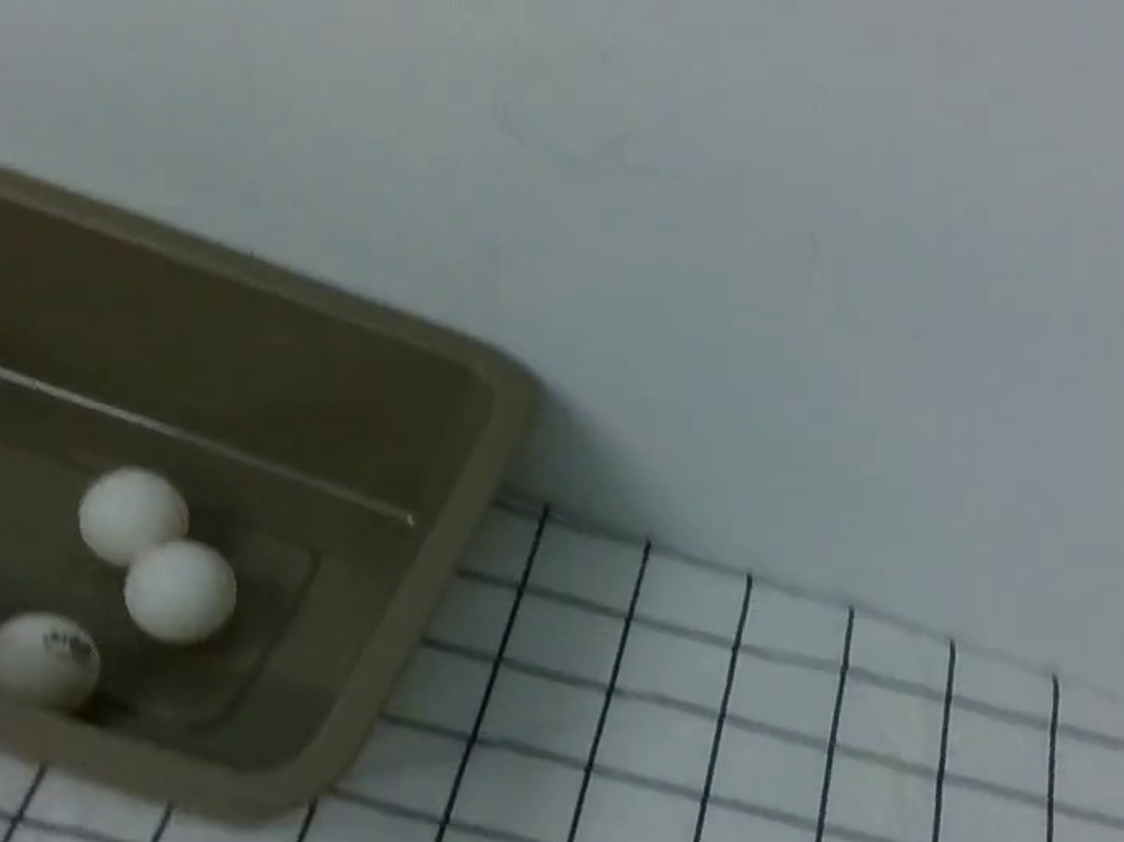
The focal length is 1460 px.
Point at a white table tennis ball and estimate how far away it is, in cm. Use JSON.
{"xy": [181, 577], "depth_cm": 54.4}
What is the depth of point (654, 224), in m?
0.516
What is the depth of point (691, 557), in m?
0.645
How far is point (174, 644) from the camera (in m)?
0.565
